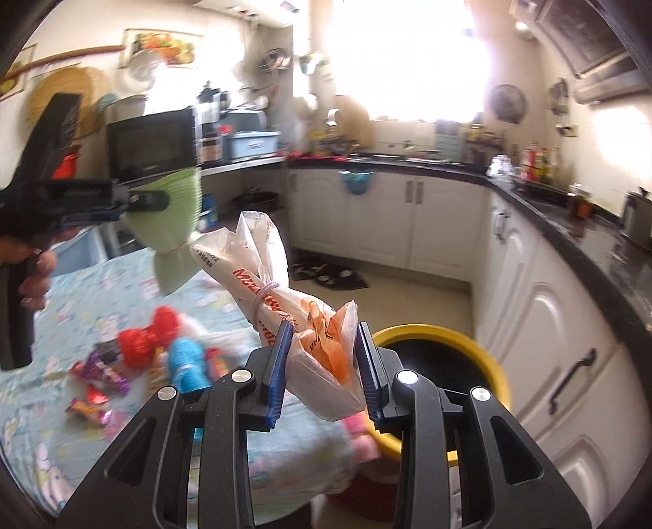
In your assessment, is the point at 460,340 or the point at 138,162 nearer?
the point at 460,340

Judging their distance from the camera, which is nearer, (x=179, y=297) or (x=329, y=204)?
(x=179, y=297)

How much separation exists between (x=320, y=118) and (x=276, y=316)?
212.0 cm

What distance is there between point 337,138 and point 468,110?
106.5cm

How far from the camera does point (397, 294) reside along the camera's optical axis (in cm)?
145.3

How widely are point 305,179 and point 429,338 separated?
138.3 centimetres

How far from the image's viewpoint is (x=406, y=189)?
1.30 m

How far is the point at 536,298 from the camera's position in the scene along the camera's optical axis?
0.39m

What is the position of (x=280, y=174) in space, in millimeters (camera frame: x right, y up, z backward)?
(-296, 632, -1615)

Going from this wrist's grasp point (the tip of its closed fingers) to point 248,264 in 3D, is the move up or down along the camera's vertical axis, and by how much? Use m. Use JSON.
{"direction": "up", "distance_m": 0.038}

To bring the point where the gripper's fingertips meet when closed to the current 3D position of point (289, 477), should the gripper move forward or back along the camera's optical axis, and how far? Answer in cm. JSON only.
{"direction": "forward", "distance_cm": 5.9}

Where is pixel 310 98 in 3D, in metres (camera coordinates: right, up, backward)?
(-0.100, 1.329, -1.643)

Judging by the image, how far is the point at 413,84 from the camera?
4.817 ft

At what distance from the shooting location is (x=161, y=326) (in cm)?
31.2

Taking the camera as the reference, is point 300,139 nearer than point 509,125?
No

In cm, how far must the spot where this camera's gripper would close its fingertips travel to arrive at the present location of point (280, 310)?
2.8

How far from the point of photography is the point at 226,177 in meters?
1.59

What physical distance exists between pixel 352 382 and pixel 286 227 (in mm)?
1733

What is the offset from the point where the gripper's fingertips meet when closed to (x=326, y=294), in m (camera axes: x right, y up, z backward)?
(0.018, -0.125, -1.351)

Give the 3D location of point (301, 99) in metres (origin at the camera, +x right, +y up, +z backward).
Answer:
(-0.170, 1.296, -1.610)

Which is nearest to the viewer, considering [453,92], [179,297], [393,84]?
[179,297]

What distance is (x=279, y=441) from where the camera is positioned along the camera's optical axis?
21.5cm

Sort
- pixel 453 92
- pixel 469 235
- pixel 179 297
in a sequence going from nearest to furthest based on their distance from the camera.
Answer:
1. pixel 179 297
2. pixel 469 235
3. pixel 453 92

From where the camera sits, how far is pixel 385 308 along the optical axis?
133.8 centimetres

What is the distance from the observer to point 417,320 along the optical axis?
1.23 metres

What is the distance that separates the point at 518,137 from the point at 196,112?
1.94 m

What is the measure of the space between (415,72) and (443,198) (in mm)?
1168
